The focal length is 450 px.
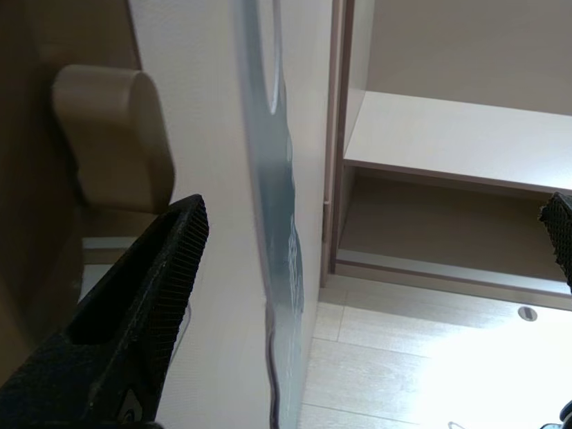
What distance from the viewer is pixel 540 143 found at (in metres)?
1.261

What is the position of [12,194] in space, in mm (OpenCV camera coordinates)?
(-63, -5, 112)

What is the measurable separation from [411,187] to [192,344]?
4.916 ft

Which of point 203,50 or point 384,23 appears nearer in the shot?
point 203,50

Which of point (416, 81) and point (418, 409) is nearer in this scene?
point (418, 409)

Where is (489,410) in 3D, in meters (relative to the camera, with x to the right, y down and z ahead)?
(0.510, 0.493, 1.061)

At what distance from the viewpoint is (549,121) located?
1.370 meters

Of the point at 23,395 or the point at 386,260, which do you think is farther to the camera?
the point at 386,260

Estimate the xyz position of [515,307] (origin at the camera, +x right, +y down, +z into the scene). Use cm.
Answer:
(71.3, 28.9, 131.3)

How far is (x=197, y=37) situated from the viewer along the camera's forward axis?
26.3 cm

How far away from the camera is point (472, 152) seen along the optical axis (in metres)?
1.225

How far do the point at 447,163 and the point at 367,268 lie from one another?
419mm

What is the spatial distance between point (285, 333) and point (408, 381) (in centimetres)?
60.0

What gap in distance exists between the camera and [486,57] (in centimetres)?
136.9

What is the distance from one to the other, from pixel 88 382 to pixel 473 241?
1.550 m

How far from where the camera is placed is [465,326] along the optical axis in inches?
49.64

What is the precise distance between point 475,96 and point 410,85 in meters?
0.221

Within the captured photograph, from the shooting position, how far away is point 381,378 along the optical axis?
3.743 feet

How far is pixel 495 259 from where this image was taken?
1403 millimetres

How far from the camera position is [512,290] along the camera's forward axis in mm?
1310

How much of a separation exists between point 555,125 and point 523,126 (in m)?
0.113

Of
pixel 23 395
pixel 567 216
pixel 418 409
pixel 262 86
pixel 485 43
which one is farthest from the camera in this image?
pixel 485 43

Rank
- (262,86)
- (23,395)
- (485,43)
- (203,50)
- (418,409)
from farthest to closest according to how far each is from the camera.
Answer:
(485,43), (418,409), (262,86), (203,50), (23,395)
